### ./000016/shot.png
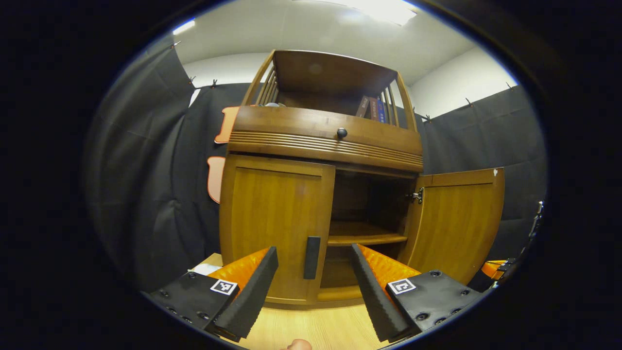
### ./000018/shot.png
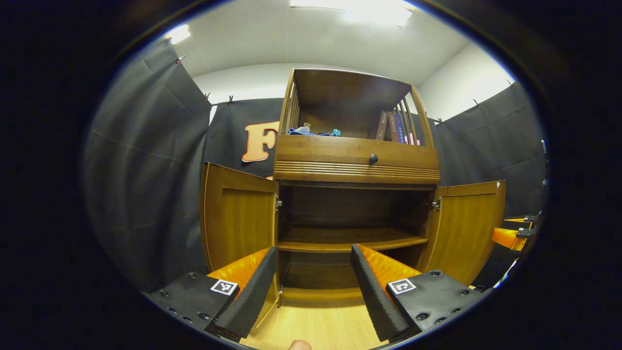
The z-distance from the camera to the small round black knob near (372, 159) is 16 inches.
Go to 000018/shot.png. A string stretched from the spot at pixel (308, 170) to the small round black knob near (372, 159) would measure 7 inches.
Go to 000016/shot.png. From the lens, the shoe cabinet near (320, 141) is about 14 inches away.
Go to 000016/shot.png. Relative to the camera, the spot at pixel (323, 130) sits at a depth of 14 inches.
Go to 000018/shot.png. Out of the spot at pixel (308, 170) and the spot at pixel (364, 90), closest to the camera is the spot at pixel (308, 170).
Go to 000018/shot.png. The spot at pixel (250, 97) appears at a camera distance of 44 inches.
